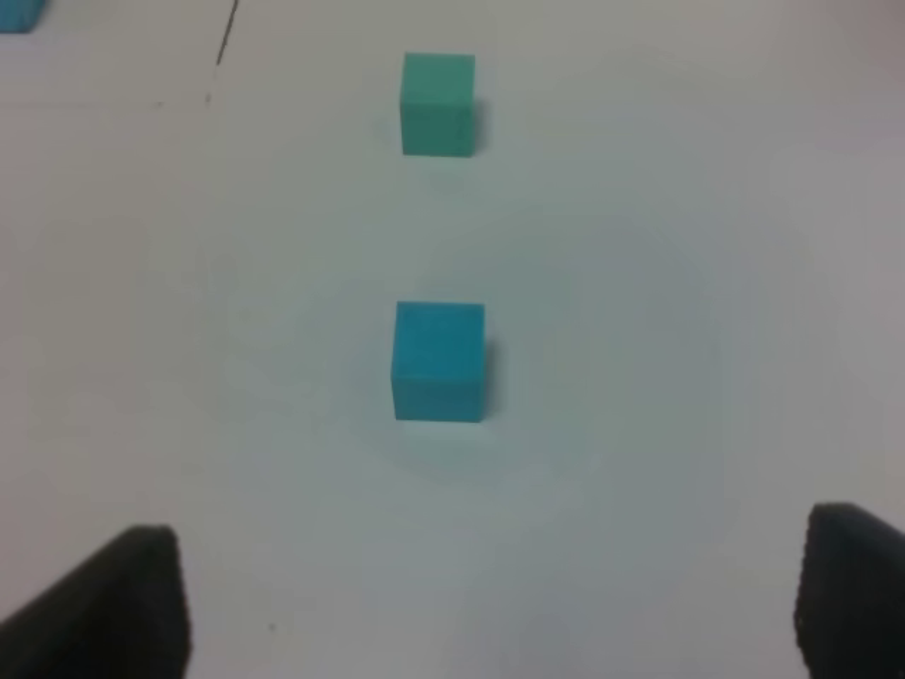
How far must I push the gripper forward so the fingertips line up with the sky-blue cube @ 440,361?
Roughly 24.3 centimeters
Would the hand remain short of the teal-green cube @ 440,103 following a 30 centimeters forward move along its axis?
Yes
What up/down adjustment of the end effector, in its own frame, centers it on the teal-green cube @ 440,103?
1.1 centimeters up
